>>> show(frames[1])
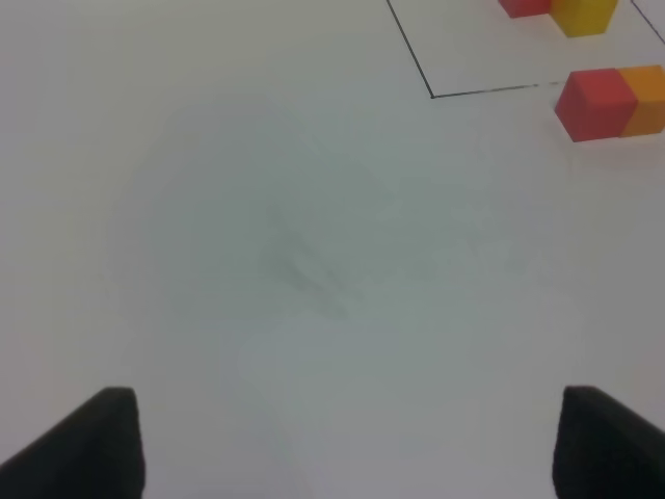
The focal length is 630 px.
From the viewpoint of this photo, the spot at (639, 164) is 17.5 inches away.
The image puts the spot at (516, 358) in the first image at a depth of 13.7 inches.
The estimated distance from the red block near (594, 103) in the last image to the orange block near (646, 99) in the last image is 1.3 inches.
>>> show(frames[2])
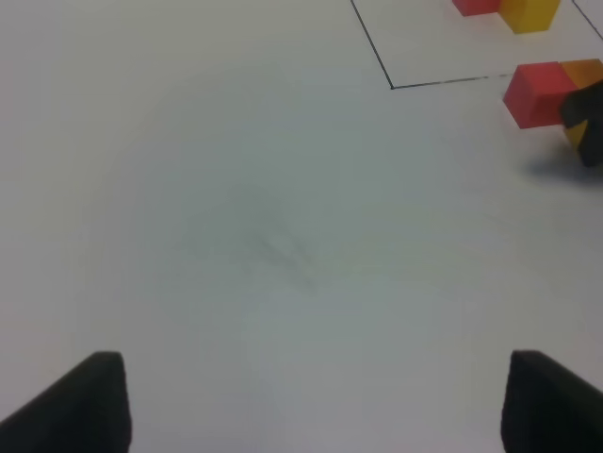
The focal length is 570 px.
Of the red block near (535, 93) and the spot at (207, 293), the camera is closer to the spot at (207, 293).
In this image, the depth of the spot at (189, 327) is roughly 11.9 inches.
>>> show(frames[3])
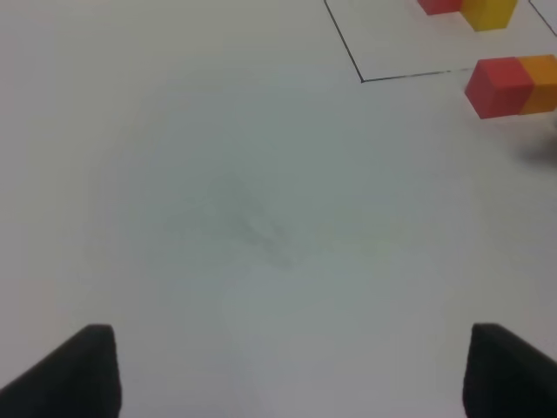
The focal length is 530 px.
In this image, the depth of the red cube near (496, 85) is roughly 16.8 inches.
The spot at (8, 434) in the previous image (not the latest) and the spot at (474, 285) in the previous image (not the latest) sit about 11.1 inches from each other.
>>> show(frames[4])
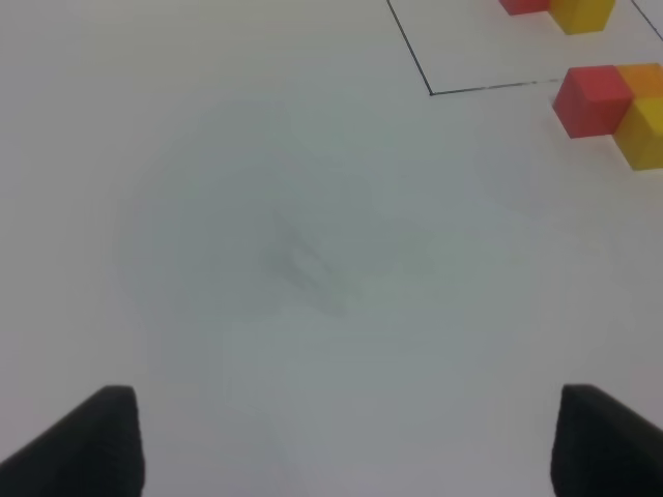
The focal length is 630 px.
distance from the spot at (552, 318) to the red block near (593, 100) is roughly 6.3 inches
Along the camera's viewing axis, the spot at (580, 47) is 20.5 inches out.
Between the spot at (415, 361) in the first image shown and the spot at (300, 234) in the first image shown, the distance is 4.2 inches.
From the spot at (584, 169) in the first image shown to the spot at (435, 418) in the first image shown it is 8.5 inches.
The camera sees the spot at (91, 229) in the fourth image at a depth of 14.9 inches.
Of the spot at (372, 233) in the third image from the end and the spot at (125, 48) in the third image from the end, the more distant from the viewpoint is the spot at (125, 48) in the third image from the end.
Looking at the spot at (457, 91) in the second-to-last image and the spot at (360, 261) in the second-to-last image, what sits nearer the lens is the spot at (360, 261) in the second-to-last image.
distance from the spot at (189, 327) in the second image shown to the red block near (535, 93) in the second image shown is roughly 10.8 inches
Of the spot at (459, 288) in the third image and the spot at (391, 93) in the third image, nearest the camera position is the spot at (459, 288) in the third image.
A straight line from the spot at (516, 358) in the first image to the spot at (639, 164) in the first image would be 7.5 inches long.
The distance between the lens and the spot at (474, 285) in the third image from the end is 13.1 inches.
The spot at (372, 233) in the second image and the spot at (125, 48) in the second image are 9.6 inches apart.
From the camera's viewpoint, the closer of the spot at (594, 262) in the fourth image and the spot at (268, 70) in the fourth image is the spot at (594, 262) in the fourth image.
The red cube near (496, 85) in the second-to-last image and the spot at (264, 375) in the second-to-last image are 11.5 inches apart.
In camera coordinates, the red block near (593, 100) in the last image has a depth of 16.8 inches.
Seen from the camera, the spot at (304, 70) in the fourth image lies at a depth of 18.8 inches.
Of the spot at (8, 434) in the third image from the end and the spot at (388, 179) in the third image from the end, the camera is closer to the spot at (8, 434) in the third image from the end.
